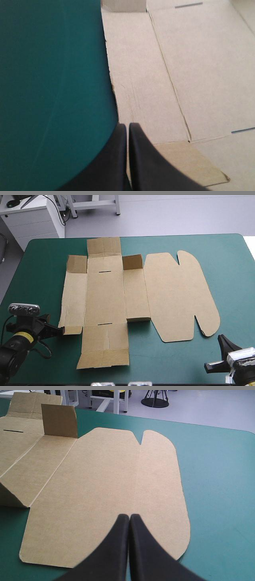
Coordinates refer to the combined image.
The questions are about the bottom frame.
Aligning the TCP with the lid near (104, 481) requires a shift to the left.
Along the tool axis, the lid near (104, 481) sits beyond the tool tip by 11.0 in.
